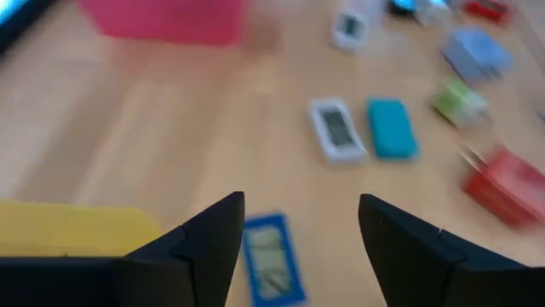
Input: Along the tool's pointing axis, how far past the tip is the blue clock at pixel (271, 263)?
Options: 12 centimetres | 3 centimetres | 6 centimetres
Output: 6 centimetres
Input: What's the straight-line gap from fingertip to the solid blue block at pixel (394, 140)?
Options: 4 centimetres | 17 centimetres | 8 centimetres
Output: 17 centimetres
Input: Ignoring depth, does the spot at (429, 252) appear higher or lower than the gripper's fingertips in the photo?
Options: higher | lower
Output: lower
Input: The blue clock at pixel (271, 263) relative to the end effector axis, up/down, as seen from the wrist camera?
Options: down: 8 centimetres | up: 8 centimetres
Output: down: 8 centimetres
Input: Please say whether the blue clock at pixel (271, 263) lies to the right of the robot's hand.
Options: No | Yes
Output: No
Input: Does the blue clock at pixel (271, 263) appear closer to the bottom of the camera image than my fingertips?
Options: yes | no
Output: yes
